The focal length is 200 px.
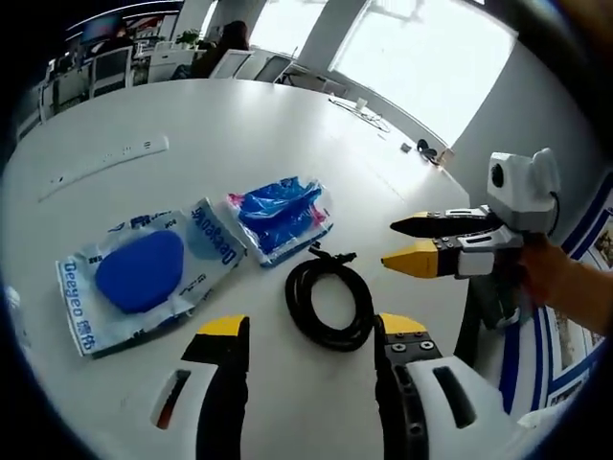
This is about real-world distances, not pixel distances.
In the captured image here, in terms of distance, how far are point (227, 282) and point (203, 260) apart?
3.3cm

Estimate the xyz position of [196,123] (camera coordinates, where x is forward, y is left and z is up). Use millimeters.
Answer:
(355, 258, 236)

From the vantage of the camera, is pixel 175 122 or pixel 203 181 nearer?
pixel 203 181

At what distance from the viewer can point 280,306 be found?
0.196 m

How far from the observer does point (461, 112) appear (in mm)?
1299

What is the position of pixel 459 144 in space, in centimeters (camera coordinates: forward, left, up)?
(140.8, -140.1, 79.7)

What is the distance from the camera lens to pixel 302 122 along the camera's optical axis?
0.565 m

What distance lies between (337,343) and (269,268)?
0.362 ft

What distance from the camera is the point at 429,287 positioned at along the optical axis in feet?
1.012

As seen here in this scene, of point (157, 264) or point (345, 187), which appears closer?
point (157, 264)

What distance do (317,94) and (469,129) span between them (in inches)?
57.26

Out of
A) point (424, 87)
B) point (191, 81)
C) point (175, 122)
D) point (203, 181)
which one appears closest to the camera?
point (203, 181)

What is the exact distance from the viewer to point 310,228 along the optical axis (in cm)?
27.2

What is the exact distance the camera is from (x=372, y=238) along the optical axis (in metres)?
0.328

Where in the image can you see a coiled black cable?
(330, 299)

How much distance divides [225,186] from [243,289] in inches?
6.21

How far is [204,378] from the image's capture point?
50 millimetres

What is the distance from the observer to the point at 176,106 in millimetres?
377
